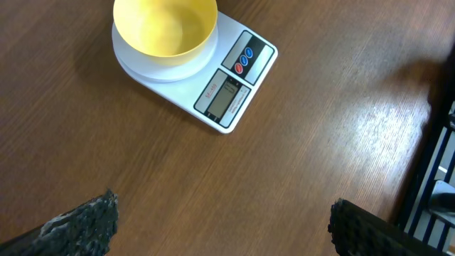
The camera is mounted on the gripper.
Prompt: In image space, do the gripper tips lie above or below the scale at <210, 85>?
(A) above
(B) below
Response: (B) below

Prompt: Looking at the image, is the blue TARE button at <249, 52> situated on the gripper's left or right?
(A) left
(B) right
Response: (B) right

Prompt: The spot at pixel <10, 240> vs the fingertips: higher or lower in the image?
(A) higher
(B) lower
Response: (B) lower

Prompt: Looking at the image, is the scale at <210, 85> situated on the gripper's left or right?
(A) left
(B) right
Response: (A) left

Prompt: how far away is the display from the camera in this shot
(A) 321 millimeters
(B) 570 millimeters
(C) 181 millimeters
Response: (A) 321 millimeters

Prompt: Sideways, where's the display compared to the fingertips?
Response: right by 1 millimeter

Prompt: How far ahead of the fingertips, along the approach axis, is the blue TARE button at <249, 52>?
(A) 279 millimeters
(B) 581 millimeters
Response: (A) 279 millimeters

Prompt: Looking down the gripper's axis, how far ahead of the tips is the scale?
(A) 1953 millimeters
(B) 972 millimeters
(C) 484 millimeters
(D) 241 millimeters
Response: (D) 241 millimeters

